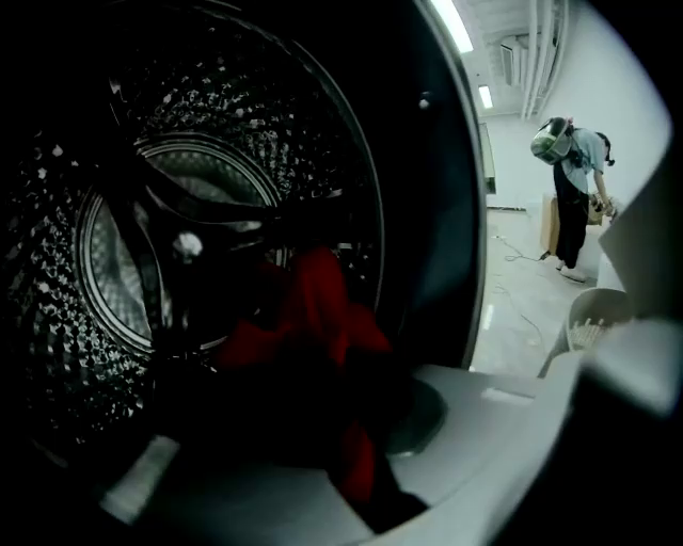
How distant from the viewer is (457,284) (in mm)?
111

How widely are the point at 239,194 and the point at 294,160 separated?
0.644 ft

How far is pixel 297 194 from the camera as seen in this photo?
0.348 metres

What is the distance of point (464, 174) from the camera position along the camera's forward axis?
0.288ft

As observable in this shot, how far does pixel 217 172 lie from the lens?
31.1 centimetres

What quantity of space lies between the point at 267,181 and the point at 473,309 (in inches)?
18.89

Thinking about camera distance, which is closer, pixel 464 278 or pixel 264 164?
pixel 464 278

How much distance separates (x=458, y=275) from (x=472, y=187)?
0.226 feet

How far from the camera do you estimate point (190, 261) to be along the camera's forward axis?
30.8cm

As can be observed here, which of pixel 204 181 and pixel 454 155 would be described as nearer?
pixel 454 155

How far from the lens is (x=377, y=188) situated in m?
0.141

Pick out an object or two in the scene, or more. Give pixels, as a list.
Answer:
- steel drum (117,224)
- soft red garment (321,309)

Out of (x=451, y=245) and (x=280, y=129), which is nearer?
(x=451, y=245)

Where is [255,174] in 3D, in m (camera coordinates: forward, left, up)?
(0.362, 0.216, 0.256)

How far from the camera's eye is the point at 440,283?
0.119m

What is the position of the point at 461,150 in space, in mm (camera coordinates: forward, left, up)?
(79, -86, 83)

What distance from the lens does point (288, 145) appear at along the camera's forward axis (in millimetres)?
249
